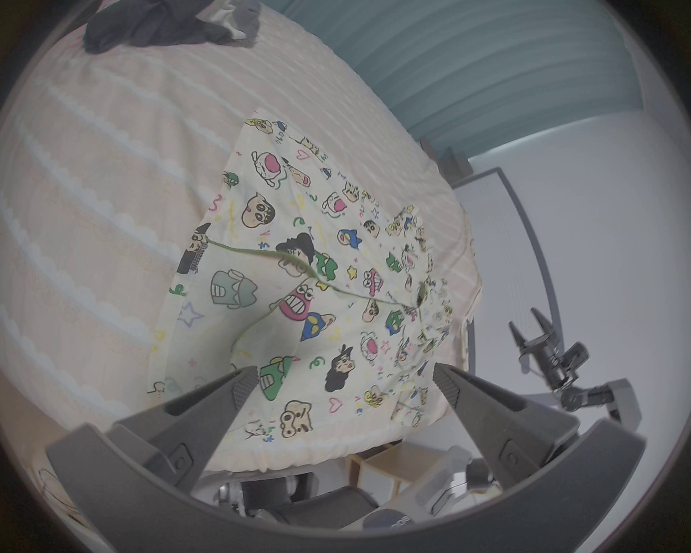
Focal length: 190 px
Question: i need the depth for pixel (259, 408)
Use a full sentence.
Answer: In camera coordinates, pixel (259, 408) has a depth of 15.1cm.

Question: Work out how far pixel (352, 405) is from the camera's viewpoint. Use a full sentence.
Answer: The z-distance from the camera to pixel (352, 405) is 22.9cm.

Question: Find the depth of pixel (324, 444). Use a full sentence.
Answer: The range from the camera to pixel (324, 444) is 19.4cm.

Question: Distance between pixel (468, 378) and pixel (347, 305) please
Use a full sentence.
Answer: The actual distance between pixel (468, 378) and pixel (347, 305) is close to 21.3cm.

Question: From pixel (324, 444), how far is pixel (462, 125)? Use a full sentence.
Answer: Measured in 3D, the distance from pixel (324, 444) to pixel (462, 125) is 191.8cm.

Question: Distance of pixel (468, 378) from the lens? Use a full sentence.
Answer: Seen from the camera, pixel (468, 378) lies at a depth of 6.3cm.

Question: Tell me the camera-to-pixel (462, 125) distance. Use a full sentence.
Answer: From the lens, pixel (462, 125) is about 105.9cm away.

